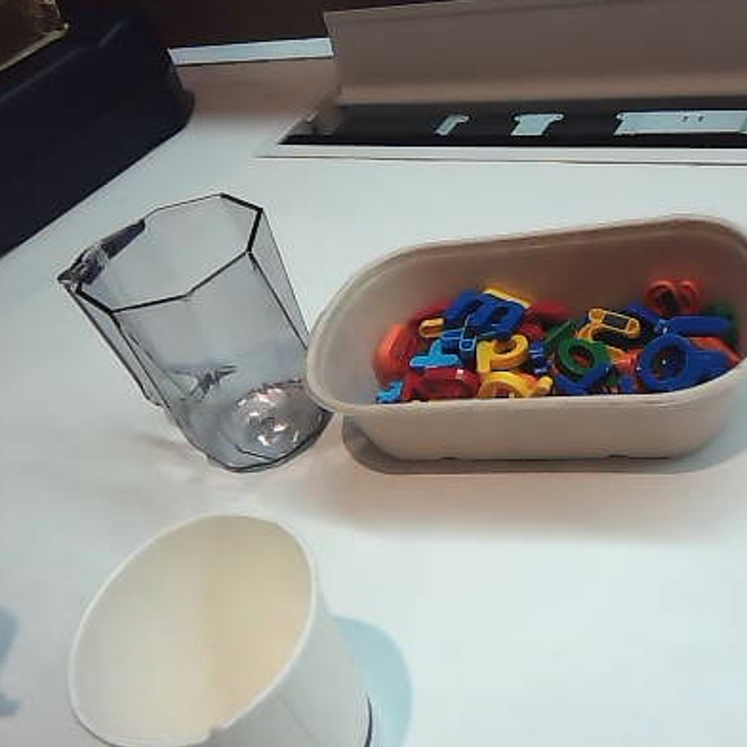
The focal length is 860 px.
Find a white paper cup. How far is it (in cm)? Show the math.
Position in the image: (210, 658)
Opposite edges: (103, 586), (372, 730)
Apparent size = sqrt((372 - 103)**2 + (730 - 586)**2) = 305 px
Actual size ~ 9.4 cm
Distance = focal length * actual size / apparent size = 860 * 9.4 / 305 = 26.5 cm
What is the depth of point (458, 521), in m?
0.345
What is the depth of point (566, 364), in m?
0.349
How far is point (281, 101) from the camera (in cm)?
70.1
